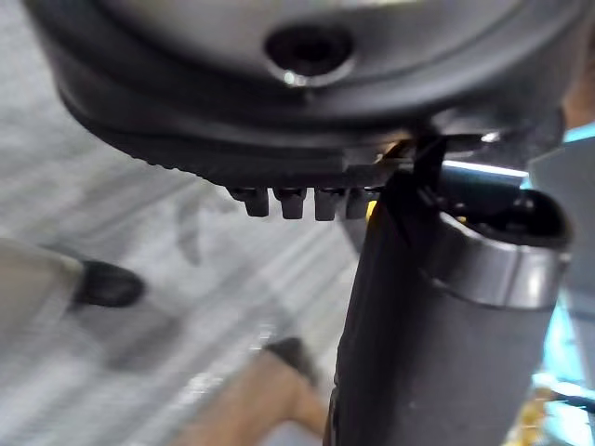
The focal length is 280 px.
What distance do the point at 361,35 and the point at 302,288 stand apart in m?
0.751

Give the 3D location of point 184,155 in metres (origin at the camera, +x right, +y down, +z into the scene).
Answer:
(-0.028, -0.018, 0.062)

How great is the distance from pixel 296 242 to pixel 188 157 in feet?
2.264

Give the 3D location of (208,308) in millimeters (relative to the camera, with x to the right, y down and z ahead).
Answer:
(-228, 157, 625)

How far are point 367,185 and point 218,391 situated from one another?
64.8 cm

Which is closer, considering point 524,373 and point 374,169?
point 524,373

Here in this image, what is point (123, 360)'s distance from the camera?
53.7cm

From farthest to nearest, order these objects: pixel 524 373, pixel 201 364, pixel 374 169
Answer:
pixel 201 364, pixel 374 169, pixel 524 373

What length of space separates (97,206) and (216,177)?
0.569 m

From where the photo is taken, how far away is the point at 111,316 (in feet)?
1.722

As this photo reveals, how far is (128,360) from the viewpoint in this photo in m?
0.542

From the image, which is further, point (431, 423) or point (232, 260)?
point (232, 260)

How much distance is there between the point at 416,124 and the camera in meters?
0.048

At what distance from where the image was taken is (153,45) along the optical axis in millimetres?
41

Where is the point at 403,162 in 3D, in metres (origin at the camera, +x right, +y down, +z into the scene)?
(0.021, -0.017, 0.063)

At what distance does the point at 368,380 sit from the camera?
63mm

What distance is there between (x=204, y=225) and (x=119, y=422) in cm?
41.5

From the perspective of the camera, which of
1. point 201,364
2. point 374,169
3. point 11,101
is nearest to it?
point 374,169

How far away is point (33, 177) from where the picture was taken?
467mm

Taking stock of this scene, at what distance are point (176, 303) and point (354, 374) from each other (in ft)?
1.988

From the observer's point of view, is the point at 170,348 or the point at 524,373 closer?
the point at 524,373

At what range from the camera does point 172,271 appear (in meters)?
0.582

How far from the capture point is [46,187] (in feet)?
1.561
